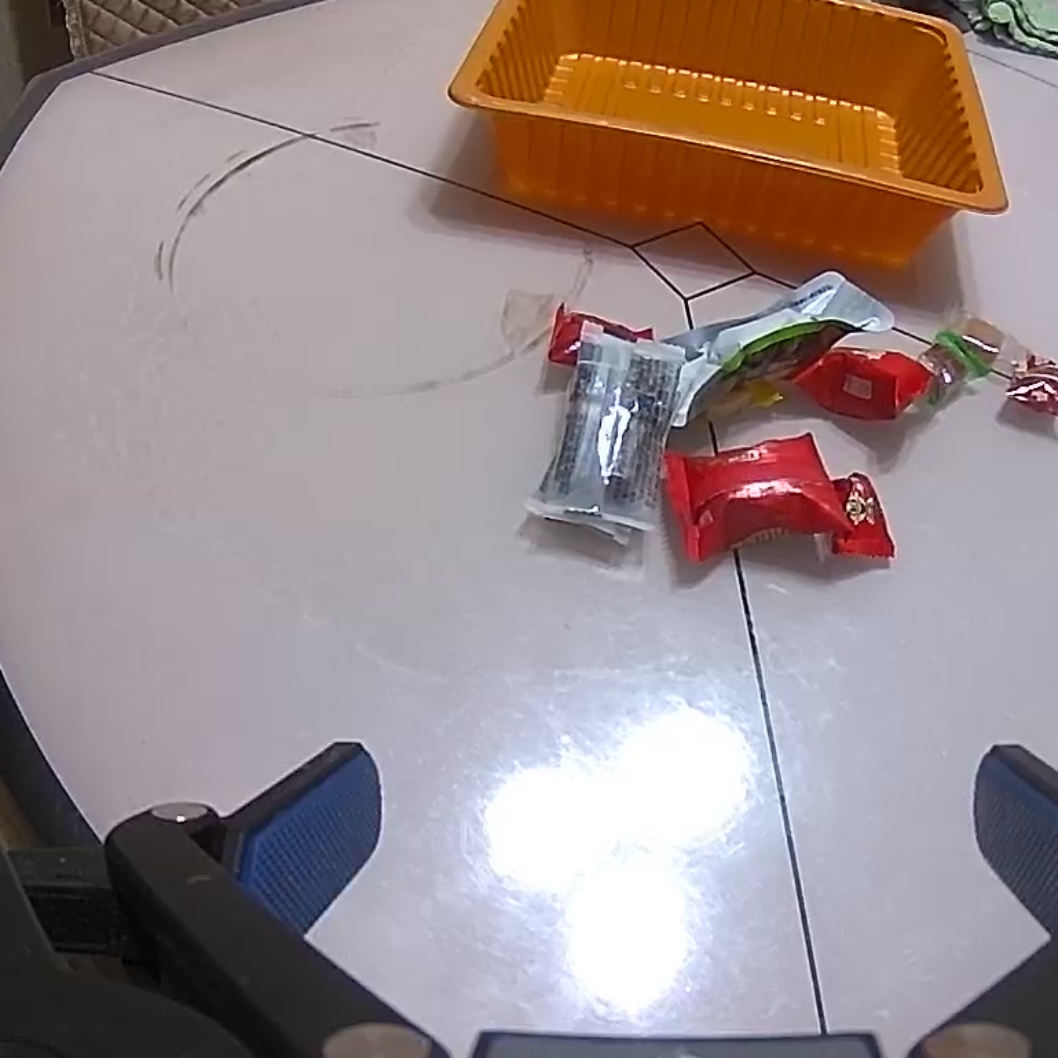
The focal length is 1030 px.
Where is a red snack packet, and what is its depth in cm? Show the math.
Pixel: (754, 490)
Edges: (671, 508), (828, 479)
Apparent size = sqrt((828 - 671)**2 + (508 - 479)**2) = 160 px
True size ~ 6.1 cm
Depth = focal length * true size / apparent size = 1030 * 6.1 / 160 = 39.3 cm
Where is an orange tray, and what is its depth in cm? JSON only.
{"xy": [632, 87], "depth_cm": 59.6}
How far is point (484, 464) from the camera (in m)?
0.408
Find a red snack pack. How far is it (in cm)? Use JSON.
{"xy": [570, 322], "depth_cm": 43.3}
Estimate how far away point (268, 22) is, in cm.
60.2
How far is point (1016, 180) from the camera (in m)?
0.611
